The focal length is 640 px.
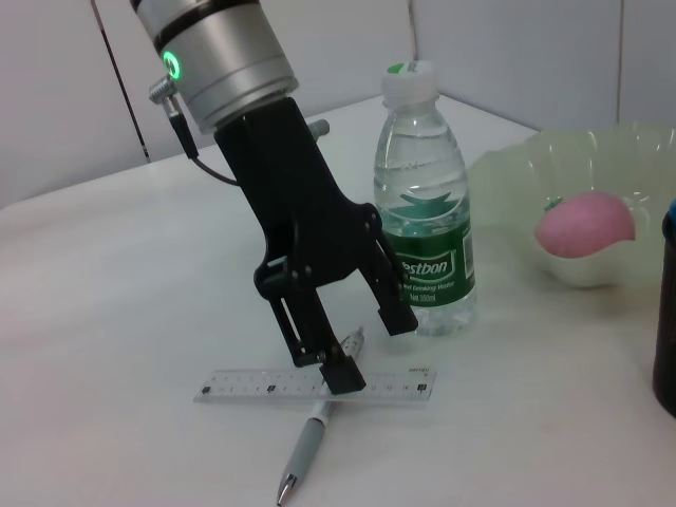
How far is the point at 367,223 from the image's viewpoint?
0.331 meters

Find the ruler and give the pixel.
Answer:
[317, 386]

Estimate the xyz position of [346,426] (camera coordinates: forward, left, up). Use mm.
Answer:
(382, -1, -102)

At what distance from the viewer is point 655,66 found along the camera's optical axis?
0.547 m

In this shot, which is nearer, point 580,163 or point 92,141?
point 580,163

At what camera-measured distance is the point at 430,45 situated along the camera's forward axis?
0.904 m

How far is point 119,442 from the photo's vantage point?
0.403 m

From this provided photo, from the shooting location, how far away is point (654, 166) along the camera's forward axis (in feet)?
1.762

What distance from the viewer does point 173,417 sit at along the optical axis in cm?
41.5

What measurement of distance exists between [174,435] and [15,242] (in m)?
0.415

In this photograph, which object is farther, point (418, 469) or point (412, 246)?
point (412, 246)

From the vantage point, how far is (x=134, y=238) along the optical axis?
662mm

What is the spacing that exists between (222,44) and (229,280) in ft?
0.959

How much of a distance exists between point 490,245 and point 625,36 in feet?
0.738

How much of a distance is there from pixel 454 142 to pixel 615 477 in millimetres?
205

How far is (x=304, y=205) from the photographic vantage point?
1.023 feet

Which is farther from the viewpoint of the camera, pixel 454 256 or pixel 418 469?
pixel 454 256

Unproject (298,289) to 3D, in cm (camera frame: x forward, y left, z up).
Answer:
(31.2, 2.3, -1.7)
